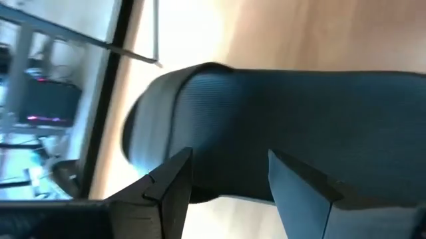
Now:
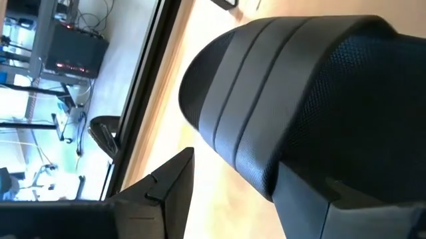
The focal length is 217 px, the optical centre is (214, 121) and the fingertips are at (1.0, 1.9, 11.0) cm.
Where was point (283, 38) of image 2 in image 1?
[161, 87]
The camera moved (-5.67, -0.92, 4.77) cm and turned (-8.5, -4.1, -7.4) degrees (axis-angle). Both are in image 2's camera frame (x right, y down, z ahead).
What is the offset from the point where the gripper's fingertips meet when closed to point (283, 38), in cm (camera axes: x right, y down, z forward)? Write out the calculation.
Same point in image 1: (161, 87)
Lens distortion: small
Corrected for the turn = (161, 87) rotated by (8.5, 4.1, 7.4) degrees = (183, 48)
Parallax in x = 183 − 283 = -100 px
Pixels from centre = 183 − 214 = -31 px
Depth = (focal length × move right − pixels from centre × move ahead) / parallax = (217 × (-5.67) − (-31) × 4.77) / (-100) = (-1230.39 − (-147.87)) / (-100) = -1082.52 / (-100) = 10.8 cm
Right of the camera = (x − centre x) × depth / focal length = (283 − 214) × 10.8 / 217 = 3.4 cm
Down from the camera = (y − centre y) × depth / focal length = (38 − 121) × 10.8 / 217 = -4.1 cm
From the fingertips = (right, down, depth) − fingertips = (3.4, -4.1, 10.8) − (1.0, 1.9, 11.0) = (2.4, -6.0, -0.2) cm
Would the fingertips close on that exact spot? no
